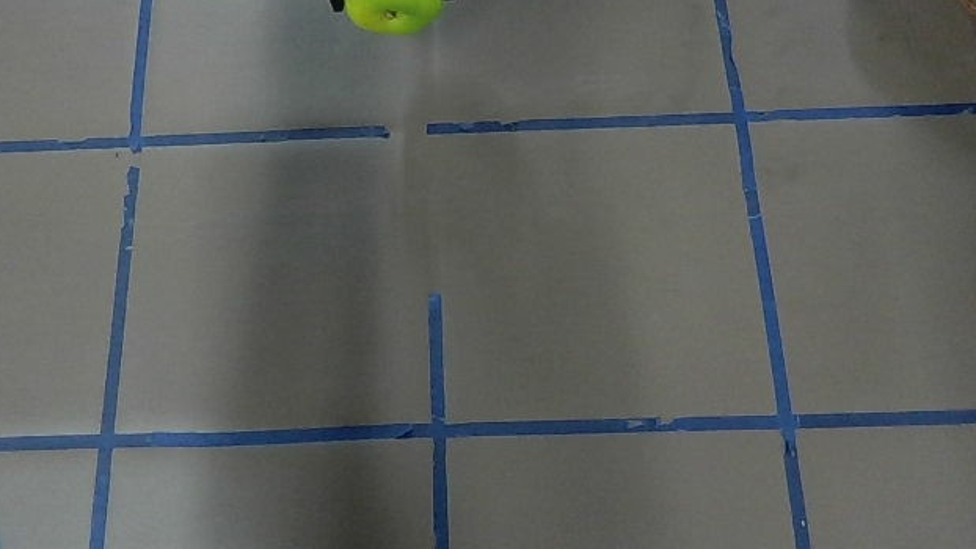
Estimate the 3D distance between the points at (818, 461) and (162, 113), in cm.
56.5
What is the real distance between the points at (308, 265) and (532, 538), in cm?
25.6
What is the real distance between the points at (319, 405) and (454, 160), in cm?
21.6
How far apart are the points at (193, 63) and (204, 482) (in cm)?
34.1
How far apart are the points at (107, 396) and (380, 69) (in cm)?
33.3
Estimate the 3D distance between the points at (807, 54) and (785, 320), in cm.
22.9
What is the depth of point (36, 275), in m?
0.855
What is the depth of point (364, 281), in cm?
83.4
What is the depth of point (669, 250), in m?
0.831
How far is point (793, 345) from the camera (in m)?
0.798
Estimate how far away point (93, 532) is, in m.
0.769
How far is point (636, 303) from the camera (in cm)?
82.0
